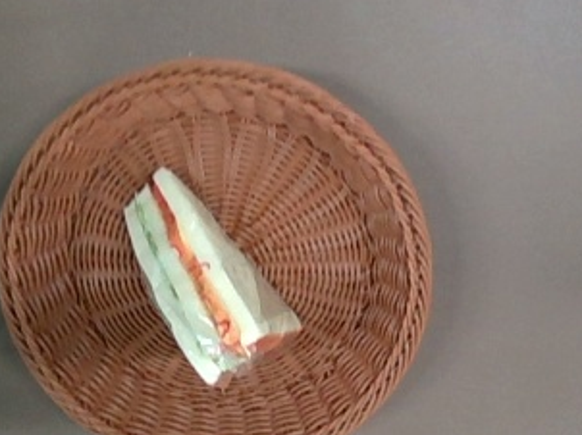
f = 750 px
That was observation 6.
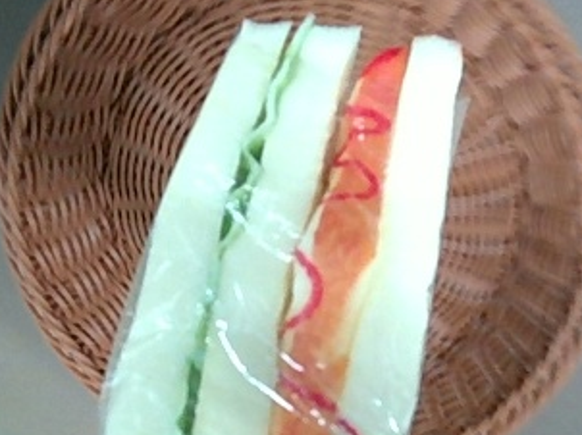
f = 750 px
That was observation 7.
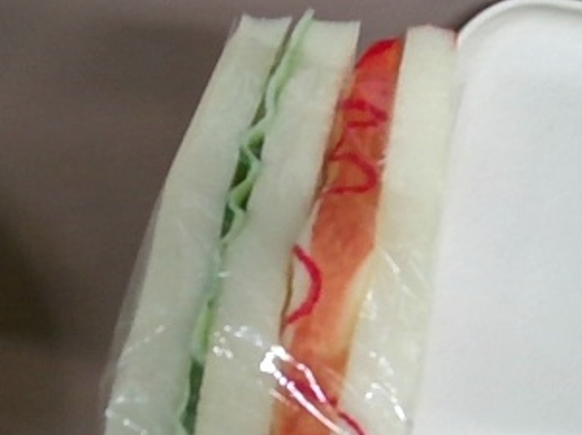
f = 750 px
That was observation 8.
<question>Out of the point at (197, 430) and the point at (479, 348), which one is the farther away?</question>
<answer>The point at (479, 348).</answer>
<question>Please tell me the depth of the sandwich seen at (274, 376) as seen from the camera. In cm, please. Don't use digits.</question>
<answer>Twelve centimetres.</answer>
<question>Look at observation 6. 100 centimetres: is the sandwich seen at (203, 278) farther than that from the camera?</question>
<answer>No.</answer>
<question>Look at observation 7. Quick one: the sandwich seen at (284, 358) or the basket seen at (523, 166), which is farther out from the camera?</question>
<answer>The basket.</answer>
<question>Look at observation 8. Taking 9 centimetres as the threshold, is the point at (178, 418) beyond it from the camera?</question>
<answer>Yes.</answer>
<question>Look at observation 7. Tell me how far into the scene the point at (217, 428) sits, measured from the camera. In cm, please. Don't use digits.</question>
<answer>Twelve centimetres.</answer>
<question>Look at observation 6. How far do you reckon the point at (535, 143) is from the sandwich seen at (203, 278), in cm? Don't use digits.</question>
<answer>Twenty-six centimetres.</answer>
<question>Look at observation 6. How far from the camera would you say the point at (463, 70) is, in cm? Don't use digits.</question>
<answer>Fifty-two centimetres.</answer>
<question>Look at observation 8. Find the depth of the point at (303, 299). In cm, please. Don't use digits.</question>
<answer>Thirteen centimetres.</answer>
